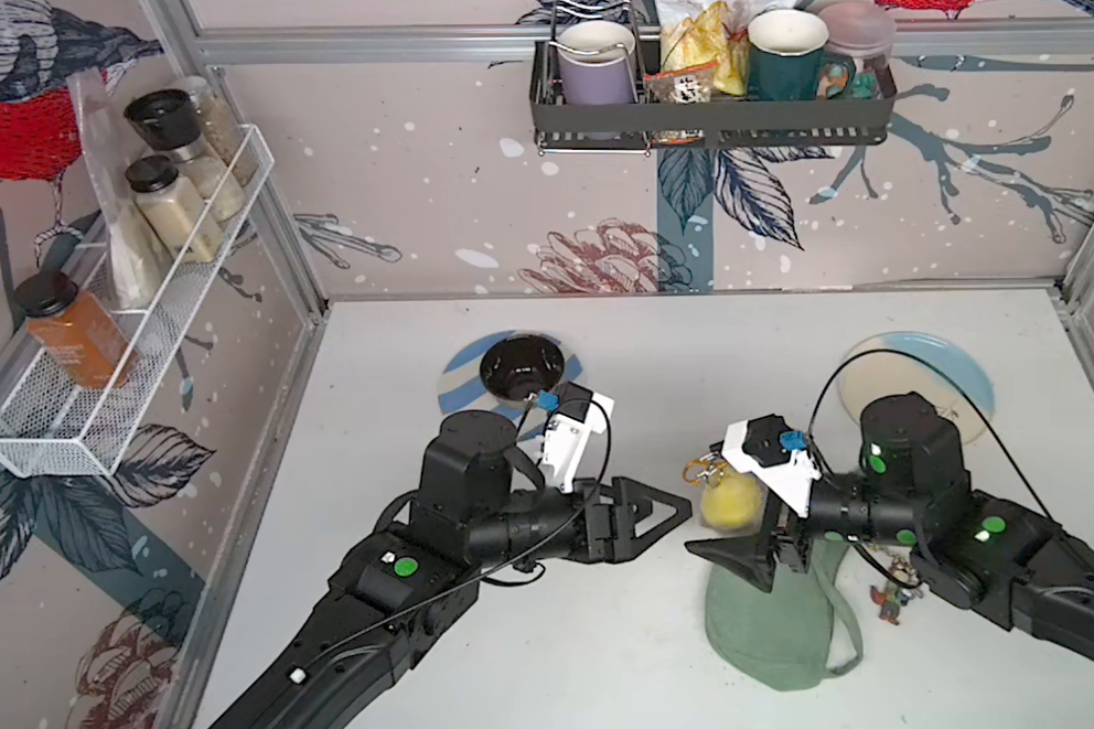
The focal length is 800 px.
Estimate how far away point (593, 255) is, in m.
1.237
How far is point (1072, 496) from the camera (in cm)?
102.2
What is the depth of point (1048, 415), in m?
1.084
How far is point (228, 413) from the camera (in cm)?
115.5
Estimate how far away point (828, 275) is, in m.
1.270
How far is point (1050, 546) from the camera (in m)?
0.561
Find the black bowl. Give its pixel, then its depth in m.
(512, 358), 1.076 m
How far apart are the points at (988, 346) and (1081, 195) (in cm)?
27.0
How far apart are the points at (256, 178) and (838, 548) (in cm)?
80.4
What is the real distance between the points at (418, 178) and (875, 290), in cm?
71.2
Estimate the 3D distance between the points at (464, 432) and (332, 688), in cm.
18.6
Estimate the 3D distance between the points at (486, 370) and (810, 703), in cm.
56.9
